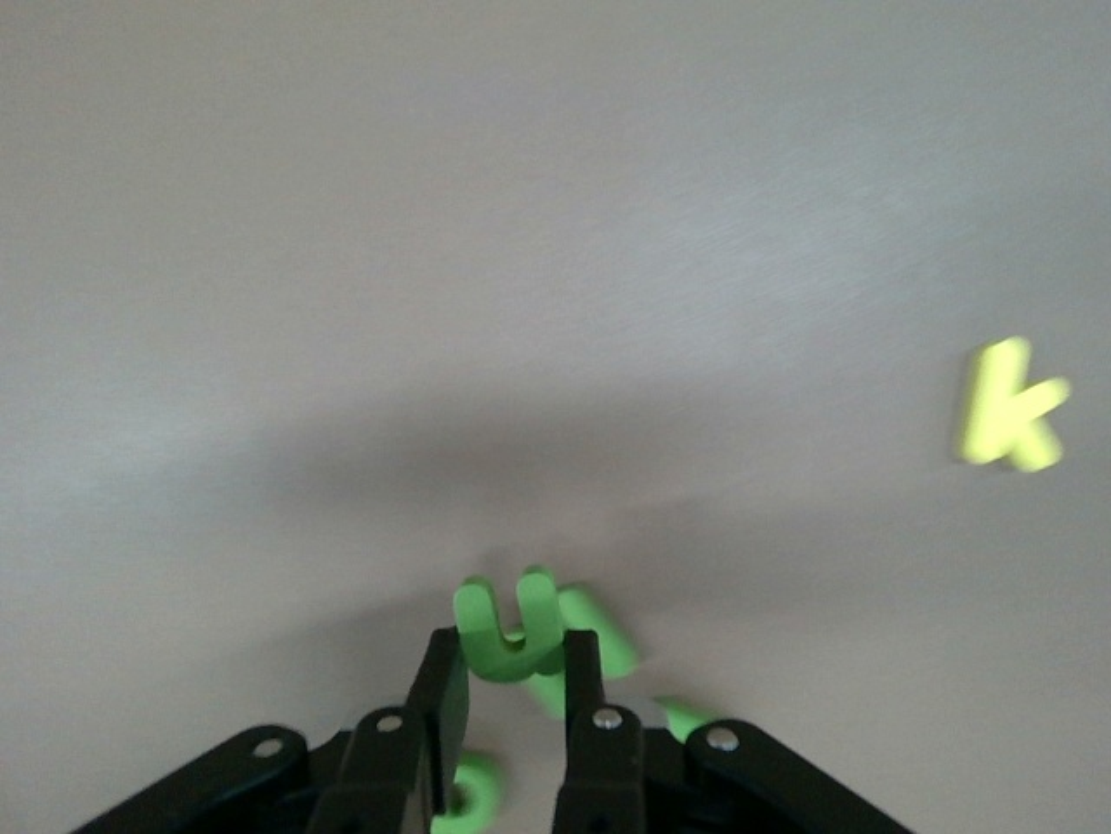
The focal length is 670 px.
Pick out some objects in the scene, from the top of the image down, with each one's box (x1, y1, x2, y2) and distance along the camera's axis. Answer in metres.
- yellow letter k: [958, 337, 1069, 473]; 0.185 m
- green foam letter: [455, 566, 564, 683]; 0.146 m
- green foam letter: [432, 751, 503, 834]; 0.211 m

